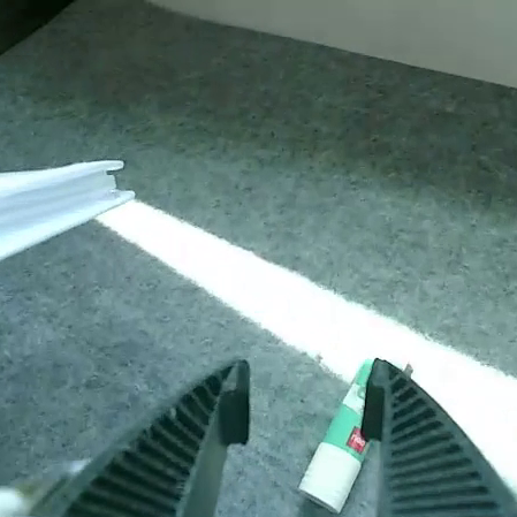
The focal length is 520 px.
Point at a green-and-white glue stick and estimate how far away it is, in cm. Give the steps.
Position in the image: (340, 455)
Endpoints: (329, 424), (366, 442)
Size in pixels = sqrt((366 - 329)^2 + (442 - 424)^2) = 41 px
Actual size: about 1.7 cm
Depth = focal length * actual size / size in pixels = 520 * 1.7 / 41 = 21.6 cm
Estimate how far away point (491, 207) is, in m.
0.297
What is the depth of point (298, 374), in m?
0.259
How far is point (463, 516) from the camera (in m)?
0.080
